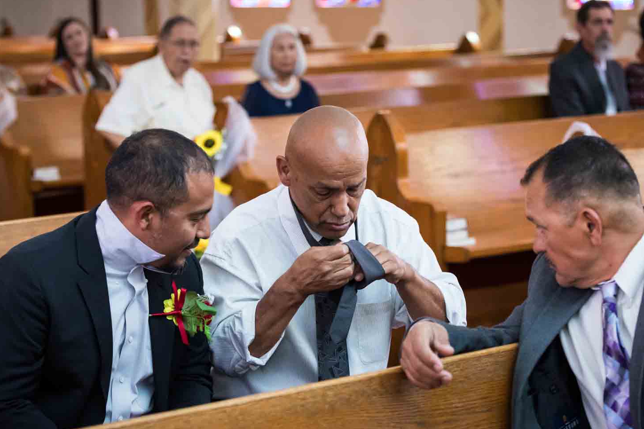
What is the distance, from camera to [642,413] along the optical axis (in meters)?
2.00

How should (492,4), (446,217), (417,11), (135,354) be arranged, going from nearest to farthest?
(135,354)
(446,217)
(492,4)
(417,11)

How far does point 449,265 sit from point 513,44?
11427 millimetres

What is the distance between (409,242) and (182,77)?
10.6 feet

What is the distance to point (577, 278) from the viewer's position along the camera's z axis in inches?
82.9

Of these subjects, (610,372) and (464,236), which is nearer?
(610,372)

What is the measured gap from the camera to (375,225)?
2.63m

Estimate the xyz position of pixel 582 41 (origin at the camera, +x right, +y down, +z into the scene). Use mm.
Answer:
(1622, -1079, 6270)

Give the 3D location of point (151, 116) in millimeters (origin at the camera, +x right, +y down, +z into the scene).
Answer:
(-915, -526, 5450)

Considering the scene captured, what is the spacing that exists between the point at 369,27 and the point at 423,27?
960mm

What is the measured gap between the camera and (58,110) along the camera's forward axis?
6.70 m

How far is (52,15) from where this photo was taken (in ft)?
62.7

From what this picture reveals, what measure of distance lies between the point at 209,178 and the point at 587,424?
3.25 feet

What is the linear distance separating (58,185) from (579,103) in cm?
322

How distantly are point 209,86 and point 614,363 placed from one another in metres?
4.21

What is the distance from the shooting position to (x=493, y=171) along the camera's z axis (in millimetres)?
4750

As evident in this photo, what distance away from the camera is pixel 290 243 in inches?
100

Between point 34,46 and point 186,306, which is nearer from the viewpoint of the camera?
point 186,306

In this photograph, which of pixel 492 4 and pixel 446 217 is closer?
pixel 446 217

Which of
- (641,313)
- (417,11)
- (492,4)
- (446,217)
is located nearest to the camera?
(641,313)

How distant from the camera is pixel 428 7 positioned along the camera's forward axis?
17161mm

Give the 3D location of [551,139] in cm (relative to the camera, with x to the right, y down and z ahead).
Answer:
(114, -37, 499)

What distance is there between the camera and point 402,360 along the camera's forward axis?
201cm
